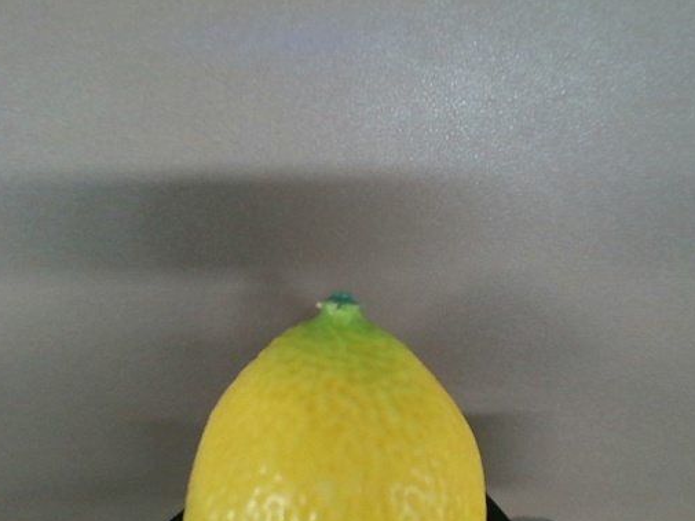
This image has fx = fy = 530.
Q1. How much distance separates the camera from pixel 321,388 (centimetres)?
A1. approximately 10.3 cm

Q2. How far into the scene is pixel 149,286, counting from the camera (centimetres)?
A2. approximately 16.9 cm

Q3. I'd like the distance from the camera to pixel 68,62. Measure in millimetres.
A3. approximately 160 mm

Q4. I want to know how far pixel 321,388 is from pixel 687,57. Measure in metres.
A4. approximately 0.140 m

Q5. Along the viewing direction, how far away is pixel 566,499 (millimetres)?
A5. approximately 174 mm

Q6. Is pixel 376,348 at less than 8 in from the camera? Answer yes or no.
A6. yes

